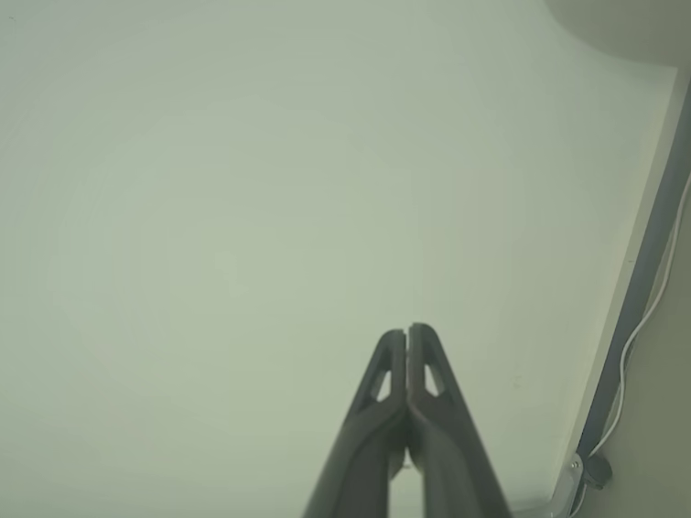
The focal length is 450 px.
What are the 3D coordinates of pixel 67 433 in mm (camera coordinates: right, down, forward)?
(-500, 315, 841)

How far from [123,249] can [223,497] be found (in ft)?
1.837

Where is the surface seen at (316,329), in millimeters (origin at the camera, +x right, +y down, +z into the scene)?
(-50, 120, 763)

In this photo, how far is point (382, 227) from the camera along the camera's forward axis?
68.8cm

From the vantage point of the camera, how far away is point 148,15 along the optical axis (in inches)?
22.50

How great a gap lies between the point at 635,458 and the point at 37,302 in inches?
41.37

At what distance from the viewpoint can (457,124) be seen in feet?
2.056

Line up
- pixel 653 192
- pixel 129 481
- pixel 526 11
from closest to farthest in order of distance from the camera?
1. pixel 526 11
2. pixel 653 192
3. pixel 129 481

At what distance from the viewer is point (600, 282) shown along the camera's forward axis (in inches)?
28.98

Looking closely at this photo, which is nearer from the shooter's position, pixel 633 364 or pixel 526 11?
pixel 526 11

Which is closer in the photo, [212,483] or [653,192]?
[653,192]

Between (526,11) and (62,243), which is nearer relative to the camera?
(526,11)

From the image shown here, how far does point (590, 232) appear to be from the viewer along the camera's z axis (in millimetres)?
698

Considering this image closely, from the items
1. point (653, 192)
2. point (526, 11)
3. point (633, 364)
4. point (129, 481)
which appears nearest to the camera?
point (526, 11)

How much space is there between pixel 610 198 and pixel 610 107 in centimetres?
13.8

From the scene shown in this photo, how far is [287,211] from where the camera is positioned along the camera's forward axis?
0.677m

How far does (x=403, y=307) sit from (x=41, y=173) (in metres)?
0.538

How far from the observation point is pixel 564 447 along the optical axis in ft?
2.970

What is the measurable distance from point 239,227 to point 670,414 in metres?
0.755

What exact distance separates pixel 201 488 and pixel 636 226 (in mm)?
951

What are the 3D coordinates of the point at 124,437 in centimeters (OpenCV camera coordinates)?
(-40.4, 32.9, 84.9)

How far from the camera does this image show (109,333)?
2.478 ft

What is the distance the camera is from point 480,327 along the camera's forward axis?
76.8cm
